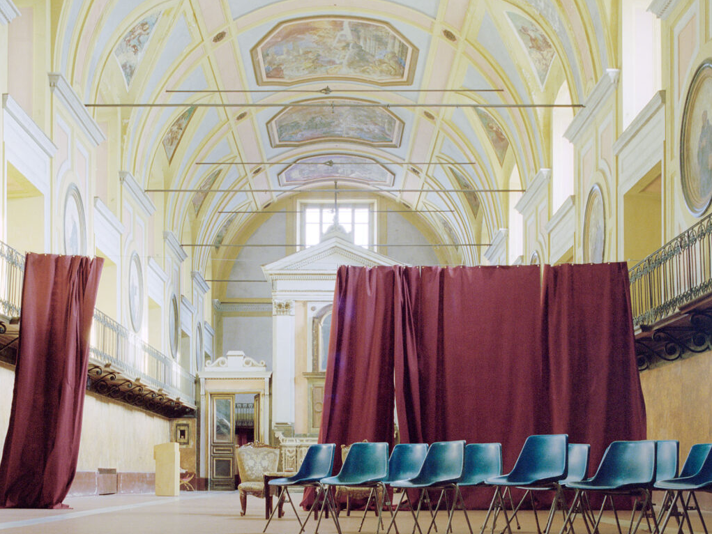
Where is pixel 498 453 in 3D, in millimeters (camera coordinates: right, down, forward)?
(1265, 1658, 10210)

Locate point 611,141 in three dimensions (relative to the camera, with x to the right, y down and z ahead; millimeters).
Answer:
(4263, -2098, 19003)

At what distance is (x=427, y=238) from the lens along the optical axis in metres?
45.0

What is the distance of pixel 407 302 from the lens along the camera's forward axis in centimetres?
1370

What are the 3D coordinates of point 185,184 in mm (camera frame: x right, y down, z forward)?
(-5029, -2442, 33510)

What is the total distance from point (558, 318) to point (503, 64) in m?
13.1

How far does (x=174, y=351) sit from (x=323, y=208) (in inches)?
470

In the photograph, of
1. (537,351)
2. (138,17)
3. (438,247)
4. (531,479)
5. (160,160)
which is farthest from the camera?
(438,247)

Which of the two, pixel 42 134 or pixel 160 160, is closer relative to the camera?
pixel 42 134

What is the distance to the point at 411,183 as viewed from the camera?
4132 cm

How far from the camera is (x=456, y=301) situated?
13691 millimetres

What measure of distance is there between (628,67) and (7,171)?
9984mm

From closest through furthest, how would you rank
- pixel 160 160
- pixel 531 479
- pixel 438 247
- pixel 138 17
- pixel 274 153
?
pixel 531 479
pixel 138 17
pixel 160 160
pixel 274 153
pixel 438 247

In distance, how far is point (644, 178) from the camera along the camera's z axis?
1729 centimetres

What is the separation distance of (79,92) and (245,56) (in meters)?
7.98

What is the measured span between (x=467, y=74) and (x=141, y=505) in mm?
14394

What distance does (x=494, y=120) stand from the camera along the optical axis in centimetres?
2898

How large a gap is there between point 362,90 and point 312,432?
400 inches

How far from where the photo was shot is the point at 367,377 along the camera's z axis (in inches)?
543

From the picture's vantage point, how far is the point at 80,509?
49.7 ft

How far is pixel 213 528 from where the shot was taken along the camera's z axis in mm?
10957

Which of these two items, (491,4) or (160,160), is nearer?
(491,4)

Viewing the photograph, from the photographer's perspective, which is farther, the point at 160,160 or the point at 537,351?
the point at 160,160
